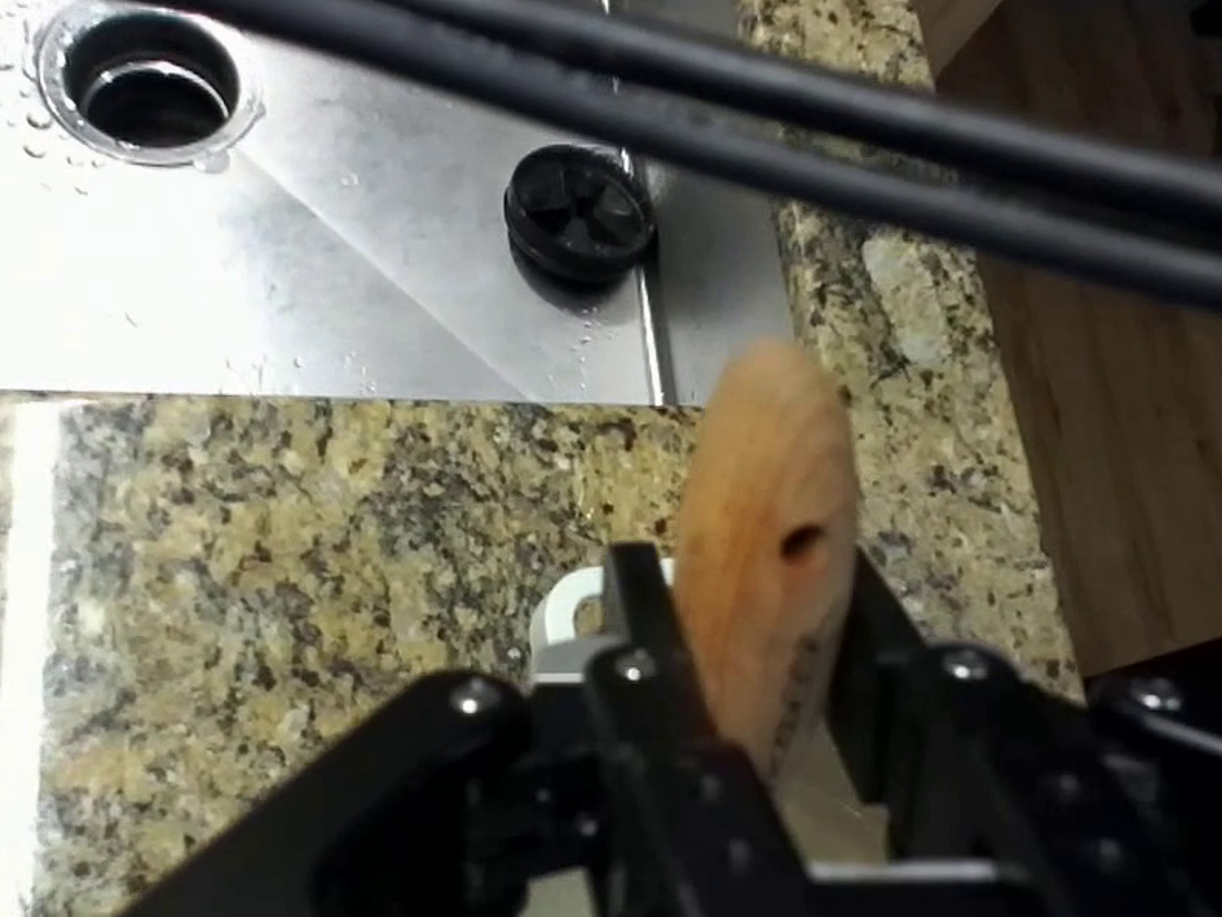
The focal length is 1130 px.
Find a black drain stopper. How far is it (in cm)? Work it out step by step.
Location: (576, 201)
Edges: (517, 165), (634, 264)
Apparent size = sqrt((634 - 517)^2 + (264 - 165)^2) = 153 px
Actual size: about 8.6 cm
Distance from the camera = focal length * actual size / apparent size = 1130 * 8.6 / 153 = 63.5 cm
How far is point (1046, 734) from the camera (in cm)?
10.7
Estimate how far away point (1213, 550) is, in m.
1.614
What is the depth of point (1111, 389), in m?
1.666
